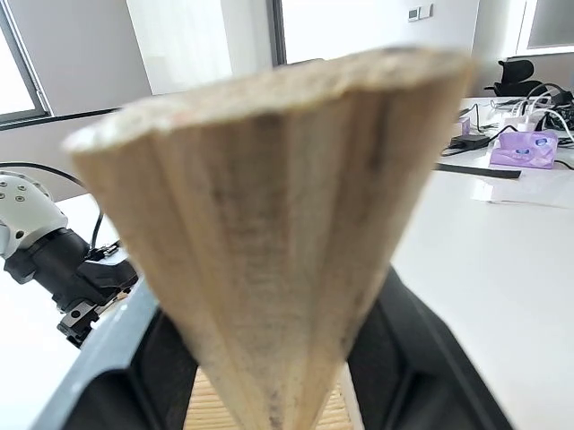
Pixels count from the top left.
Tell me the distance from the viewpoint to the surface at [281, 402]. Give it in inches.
I'd estimate 3.2 inches.
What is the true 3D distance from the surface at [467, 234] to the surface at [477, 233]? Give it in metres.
About 0.014 metres apart.
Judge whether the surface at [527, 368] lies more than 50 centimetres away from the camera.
no
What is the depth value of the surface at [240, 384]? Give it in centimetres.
It's about 7.5 centimetres away.
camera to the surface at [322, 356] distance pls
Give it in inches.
Close to 2.8 inches.
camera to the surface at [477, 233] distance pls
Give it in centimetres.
41.0 centimetres or so.
